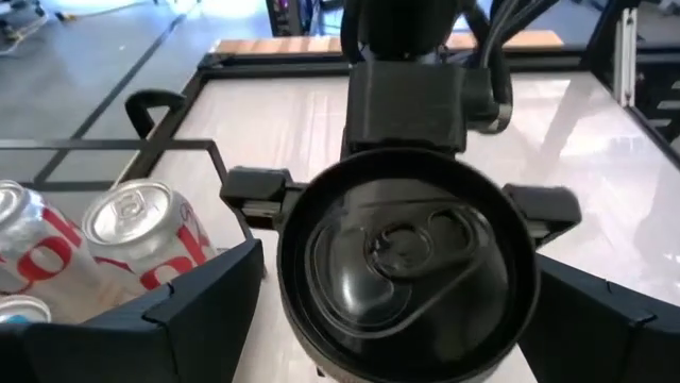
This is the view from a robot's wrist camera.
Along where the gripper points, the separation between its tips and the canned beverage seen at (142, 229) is 9.3 cm.
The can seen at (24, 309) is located 17.4 cm from the end effector's fingertips.
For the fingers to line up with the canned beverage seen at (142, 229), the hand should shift 13.3 cm to the left.
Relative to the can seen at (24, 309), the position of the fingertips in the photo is higher.
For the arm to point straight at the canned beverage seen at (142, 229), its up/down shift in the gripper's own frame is 3.6 cm down.
